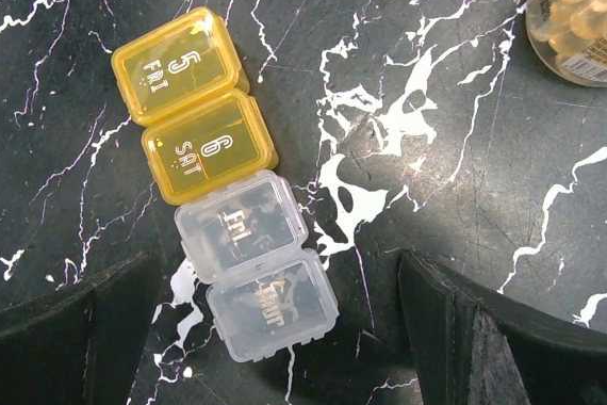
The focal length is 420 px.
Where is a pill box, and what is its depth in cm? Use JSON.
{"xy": [181, 64], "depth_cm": 13.9}
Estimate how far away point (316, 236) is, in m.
0.158
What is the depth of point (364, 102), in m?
0.154
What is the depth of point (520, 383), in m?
0.071
